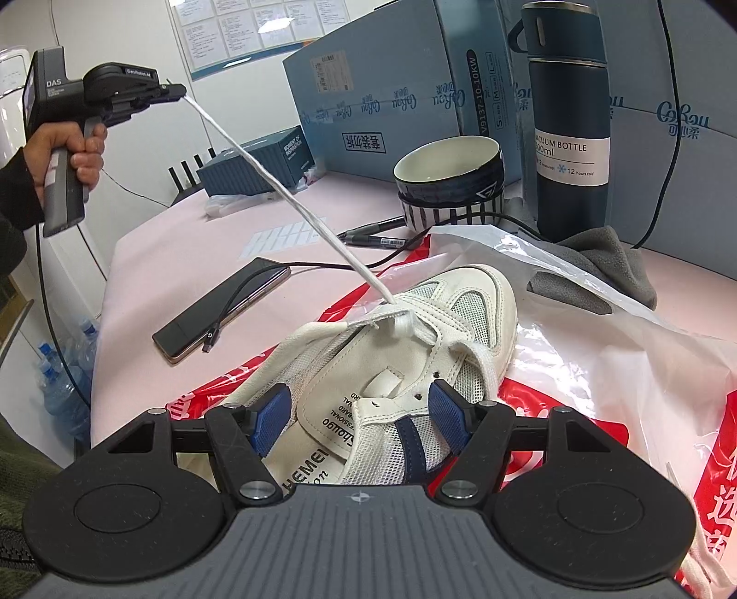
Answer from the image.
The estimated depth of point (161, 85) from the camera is 27.9 centimetres.
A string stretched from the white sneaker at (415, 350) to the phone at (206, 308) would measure 26.8 centimetres.
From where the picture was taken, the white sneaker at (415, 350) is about 15.7 centimetres away.
